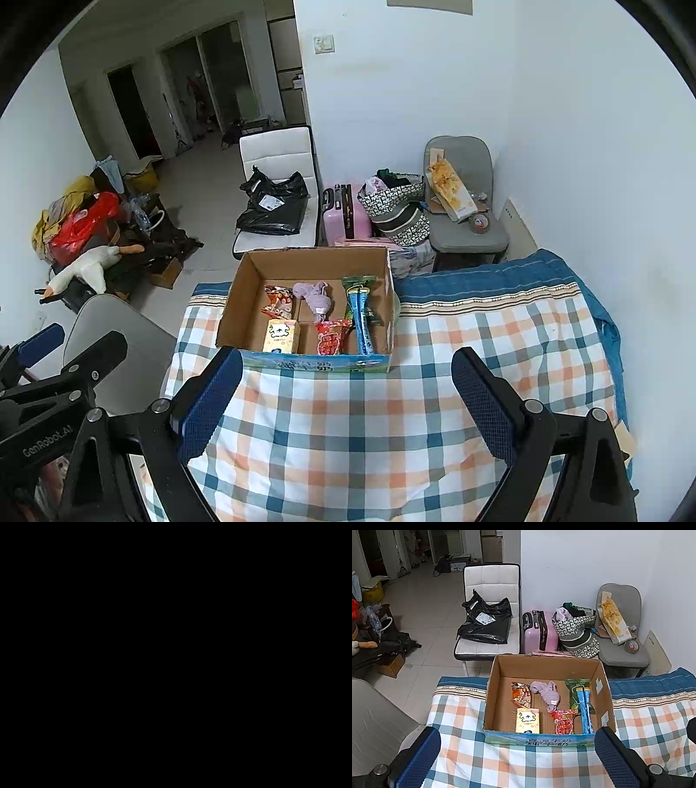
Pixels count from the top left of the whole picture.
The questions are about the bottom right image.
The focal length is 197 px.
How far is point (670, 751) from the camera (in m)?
0.448
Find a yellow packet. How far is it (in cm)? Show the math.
Pixel: (528, 721)
Edges: (516, 720), (539, 721)
Size in the image = sqrt((539 - 516)**2 + (721 - 720)**2) = 23 px
True size ~ 6.3 cm
Depth = focal length * true size / size in the image = 197 * 6.3 / 23 = 54.0 cm
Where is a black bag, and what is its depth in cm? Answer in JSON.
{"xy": [488, 623], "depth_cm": 128.5}
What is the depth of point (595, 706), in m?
0.588
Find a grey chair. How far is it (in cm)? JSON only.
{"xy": [617, 655], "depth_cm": 118.2}
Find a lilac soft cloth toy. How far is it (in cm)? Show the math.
Pixel: (547, 692)
Edges: (537, 681), (558, 704)
Size in the image = sqrt((558 - 537)**2 + (704 - 681)**2) = 31 px
True size ~ 9.4 cm
Depth = focal length * true size / size in the image = 197 * 9.4 / 31 = 59.7 cm
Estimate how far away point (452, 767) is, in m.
0.458
